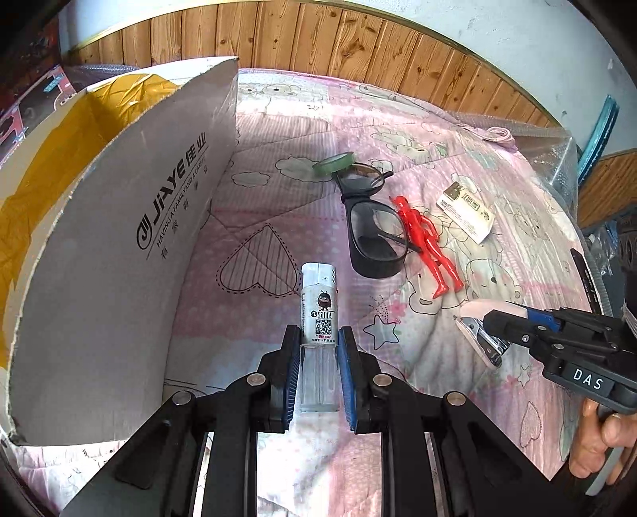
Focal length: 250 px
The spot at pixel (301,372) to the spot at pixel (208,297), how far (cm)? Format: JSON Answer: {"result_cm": 9.6}
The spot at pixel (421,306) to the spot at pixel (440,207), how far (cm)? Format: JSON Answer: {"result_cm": 14.6}
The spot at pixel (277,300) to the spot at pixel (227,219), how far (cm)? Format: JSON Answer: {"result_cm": 9.0}
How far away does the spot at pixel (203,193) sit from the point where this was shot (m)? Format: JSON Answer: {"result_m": 0.181}
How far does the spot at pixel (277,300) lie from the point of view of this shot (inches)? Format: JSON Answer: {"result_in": 6.9}
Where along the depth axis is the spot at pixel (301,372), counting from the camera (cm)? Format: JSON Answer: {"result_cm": 11.2}
